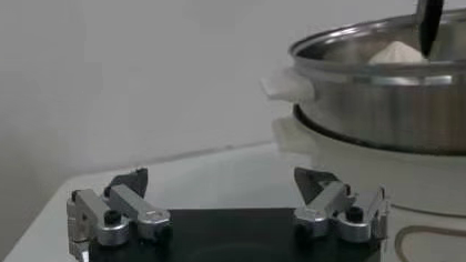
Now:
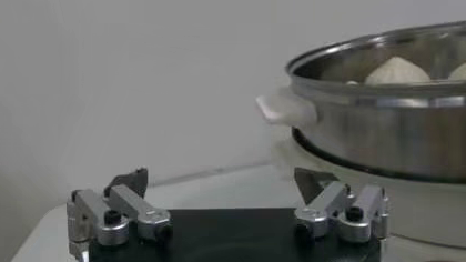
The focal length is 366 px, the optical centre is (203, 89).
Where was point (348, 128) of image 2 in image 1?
[345, 104]
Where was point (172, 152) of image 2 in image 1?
[182, 129]
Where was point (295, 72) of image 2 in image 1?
[298, 54]
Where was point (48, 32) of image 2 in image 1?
[65, 11]
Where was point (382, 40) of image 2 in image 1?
[384, 26]
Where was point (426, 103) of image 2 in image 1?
[417, 82]
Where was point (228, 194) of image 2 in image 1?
[233, 170]
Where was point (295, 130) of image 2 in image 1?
[296, 107]
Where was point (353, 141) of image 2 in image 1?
[348, 116]
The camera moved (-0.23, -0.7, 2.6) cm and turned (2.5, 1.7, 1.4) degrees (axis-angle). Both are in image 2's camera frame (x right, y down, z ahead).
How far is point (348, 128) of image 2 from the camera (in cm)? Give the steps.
In image 1: (345, 104)
Lens distortion: small
Corrected for the turn = (345, 104) rotated by (-2.5, -1.7, -1.4) degrees = (333, 116)
Shift in x = 333 - 348 = -15 px
Pixels from centre = 333 - 203 = 130 px
Depth = (focal length · move right - pixels from centre · move ahead) / shift = (366 · (-0.23) - 130 · 2.6) / (-15) = (-84.18 - 338) / (-15) = -422.18 / (-15) = 28.1 cm
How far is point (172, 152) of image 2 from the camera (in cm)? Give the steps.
In image 1: (182, 129)
Lens distortion: small
Corrected for the turn = (182, 129) rotated by (-2.5, -1.7, -1.4) degrees = (172, 146)
Shift in y = 146 - 152 = -6 px, too small to triangulate
Estimated depth ≈ 67.0 cm
